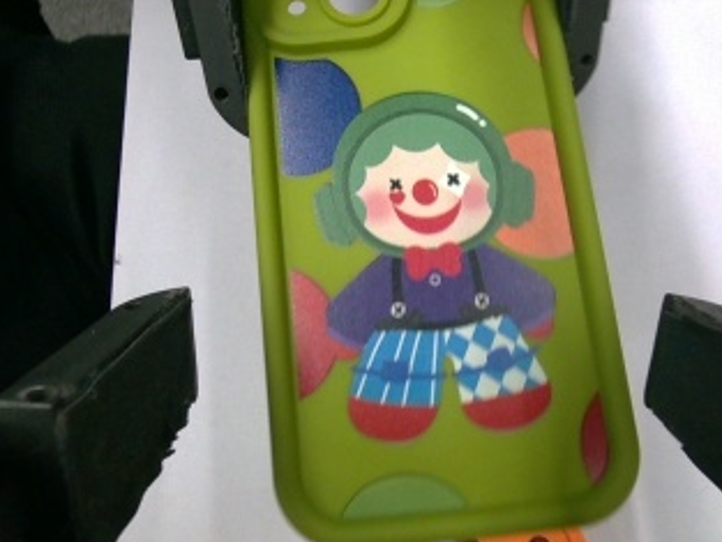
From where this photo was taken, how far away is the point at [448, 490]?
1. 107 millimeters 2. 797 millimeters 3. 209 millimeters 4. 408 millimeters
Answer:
1.
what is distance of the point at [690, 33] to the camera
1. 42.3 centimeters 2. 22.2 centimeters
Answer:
2.
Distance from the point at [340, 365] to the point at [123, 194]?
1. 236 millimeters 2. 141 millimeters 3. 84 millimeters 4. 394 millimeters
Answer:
2.
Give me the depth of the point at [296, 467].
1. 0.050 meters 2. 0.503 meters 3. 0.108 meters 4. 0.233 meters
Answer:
3.
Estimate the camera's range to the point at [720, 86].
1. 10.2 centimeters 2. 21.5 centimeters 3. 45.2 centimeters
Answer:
2.
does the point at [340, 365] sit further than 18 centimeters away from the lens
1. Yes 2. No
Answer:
2.
